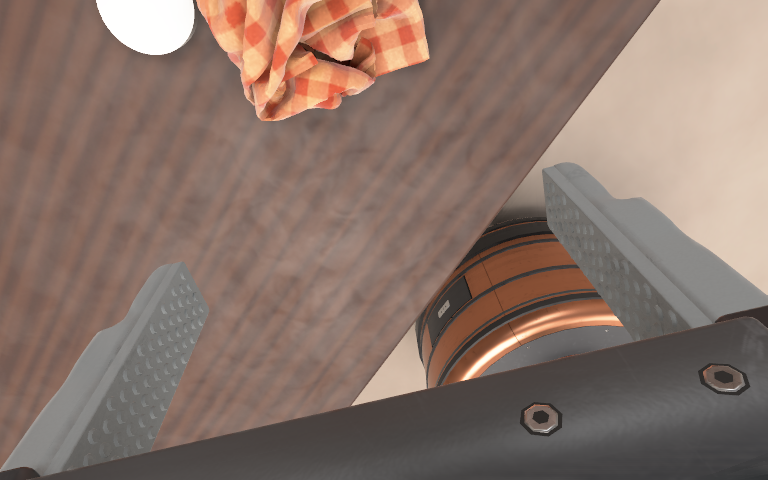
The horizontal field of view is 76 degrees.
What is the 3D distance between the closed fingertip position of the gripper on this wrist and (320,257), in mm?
330

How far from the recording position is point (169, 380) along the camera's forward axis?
12.8 centimetres

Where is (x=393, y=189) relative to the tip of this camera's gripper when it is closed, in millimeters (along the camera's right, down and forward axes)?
(14, -47, 294)

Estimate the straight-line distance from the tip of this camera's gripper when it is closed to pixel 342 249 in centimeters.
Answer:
32.4

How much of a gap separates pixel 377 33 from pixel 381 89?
1.69 inches

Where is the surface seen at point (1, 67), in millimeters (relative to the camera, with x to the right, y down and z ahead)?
(-295, -133, 380)

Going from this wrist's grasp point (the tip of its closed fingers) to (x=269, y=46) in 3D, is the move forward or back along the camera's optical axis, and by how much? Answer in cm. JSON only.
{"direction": "forward", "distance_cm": 17.8}

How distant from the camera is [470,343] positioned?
98.6 centimetres

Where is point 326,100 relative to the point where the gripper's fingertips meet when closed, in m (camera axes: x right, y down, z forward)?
(-0.039, -0.108, 0.226)

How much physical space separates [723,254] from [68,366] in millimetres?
1574

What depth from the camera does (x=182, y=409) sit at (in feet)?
1.86

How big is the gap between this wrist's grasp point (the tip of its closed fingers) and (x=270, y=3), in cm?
23.6

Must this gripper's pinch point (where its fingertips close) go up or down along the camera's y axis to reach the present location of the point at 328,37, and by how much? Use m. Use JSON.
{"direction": "up", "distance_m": 0.146}

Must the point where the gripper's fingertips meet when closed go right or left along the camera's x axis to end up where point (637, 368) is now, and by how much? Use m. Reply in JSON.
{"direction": "right", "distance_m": 0.036}

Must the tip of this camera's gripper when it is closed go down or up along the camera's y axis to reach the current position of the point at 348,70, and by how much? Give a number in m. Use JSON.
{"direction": "up", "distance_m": 0.127}

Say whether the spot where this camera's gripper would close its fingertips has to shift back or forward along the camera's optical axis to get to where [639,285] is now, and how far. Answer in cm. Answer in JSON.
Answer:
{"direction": "back", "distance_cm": 5.7}

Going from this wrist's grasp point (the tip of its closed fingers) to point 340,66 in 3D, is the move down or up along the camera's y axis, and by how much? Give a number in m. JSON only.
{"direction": "up", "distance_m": 0.130}

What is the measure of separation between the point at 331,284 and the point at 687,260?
418mm

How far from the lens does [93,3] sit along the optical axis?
36.2 cm

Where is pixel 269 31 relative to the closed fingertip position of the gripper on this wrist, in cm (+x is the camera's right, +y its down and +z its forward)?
(-7.0, -13.9, 17.2)
